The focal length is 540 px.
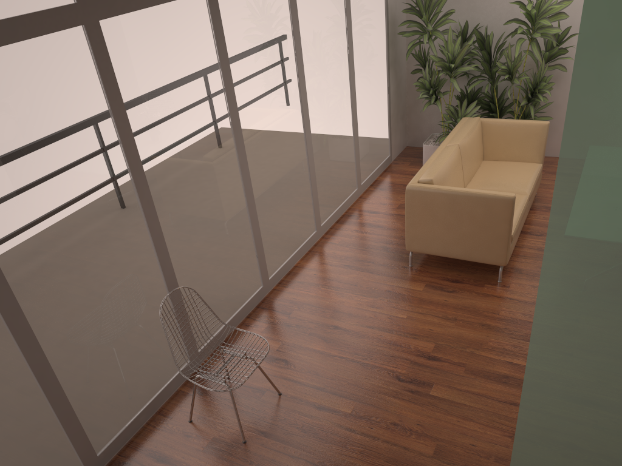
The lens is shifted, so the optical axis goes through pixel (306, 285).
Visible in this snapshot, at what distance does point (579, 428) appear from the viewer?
7.77 ft

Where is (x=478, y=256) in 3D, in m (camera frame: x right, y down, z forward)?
(1.43, -0.23, 4.48)

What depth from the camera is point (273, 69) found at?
419 centimetres

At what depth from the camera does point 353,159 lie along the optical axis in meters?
5.85

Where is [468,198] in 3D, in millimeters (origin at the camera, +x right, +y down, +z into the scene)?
(1274, -684, 4244)

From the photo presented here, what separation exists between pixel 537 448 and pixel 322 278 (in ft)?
8.68

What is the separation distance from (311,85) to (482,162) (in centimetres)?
207

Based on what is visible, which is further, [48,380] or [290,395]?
[290,395]

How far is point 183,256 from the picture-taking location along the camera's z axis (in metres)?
3.67

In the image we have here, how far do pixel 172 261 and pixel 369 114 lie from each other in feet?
11.1

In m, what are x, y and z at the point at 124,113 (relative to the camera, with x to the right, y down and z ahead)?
(-1.02, -0.96, 2.99)

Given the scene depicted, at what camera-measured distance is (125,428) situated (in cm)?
348

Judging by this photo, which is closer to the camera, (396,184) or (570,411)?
(570,411)

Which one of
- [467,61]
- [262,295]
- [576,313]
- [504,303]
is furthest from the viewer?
[467,61]

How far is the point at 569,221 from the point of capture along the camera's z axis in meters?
1.89

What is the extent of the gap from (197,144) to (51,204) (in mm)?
1167

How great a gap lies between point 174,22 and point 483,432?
3.10 metres

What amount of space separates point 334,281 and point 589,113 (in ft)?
10.7

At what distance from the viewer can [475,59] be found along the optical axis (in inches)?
230

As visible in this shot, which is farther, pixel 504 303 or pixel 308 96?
pixel 308 96

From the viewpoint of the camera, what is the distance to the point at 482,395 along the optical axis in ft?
11.6

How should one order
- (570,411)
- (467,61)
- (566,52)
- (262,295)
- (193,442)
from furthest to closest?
(467,61) > (566,52) > (262,295) > (193,442) > (570,411)

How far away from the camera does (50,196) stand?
2.70 m
